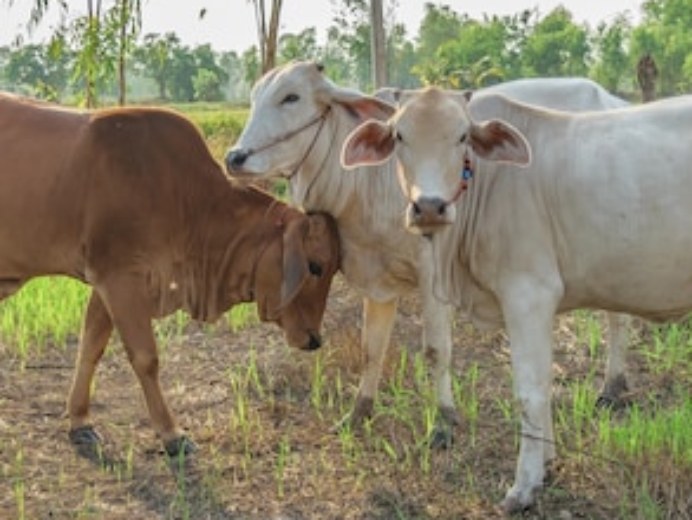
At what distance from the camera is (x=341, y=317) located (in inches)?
253

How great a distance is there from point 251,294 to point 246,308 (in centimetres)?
238

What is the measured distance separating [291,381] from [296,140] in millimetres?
1395

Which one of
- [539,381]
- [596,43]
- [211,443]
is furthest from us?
[596,43]

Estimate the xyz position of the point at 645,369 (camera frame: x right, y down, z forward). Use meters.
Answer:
(1.45, 0.53, 5.62)

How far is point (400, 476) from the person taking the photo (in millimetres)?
4133

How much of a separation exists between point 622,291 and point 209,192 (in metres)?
1.68

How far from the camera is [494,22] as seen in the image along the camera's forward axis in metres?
57.6

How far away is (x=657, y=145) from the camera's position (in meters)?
3.73

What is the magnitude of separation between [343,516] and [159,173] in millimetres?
1527

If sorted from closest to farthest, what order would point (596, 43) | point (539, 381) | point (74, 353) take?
point (539, 381) < point (74, 353) < point (596, 43)

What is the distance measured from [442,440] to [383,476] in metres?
0.41

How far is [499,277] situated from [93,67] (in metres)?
8.57

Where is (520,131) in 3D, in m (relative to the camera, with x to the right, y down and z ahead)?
(0.60, -0.44, 4.00)

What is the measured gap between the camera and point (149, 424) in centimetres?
497

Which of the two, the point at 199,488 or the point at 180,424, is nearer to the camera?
the point at 199,488

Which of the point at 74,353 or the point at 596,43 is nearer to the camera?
the point at 74,353

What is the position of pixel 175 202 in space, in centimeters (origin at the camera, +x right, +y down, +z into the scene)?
(-66, -23, 454)

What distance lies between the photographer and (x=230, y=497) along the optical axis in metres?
4.06

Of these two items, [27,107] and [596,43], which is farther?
[596,43]

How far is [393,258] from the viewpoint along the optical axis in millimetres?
4554

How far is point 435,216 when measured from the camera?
3384 millimetres

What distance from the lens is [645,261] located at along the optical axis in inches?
147
